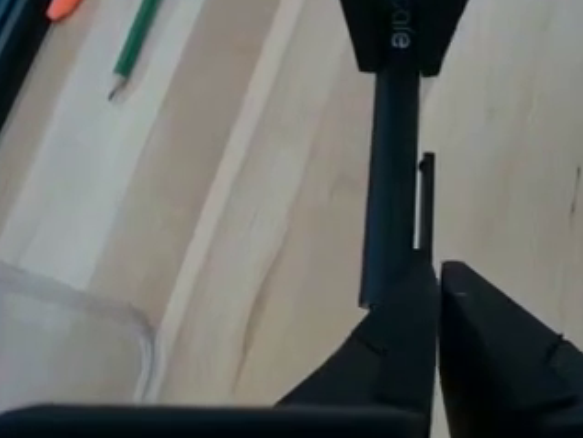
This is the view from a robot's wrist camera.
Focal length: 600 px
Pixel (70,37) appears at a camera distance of 0.367 m.
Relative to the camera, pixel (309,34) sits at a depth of 0.306 m.
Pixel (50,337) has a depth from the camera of 0.314 m.
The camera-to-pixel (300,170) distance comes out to 0.287 m.
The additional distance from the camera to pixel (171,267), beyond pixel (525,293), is 0.066 m.
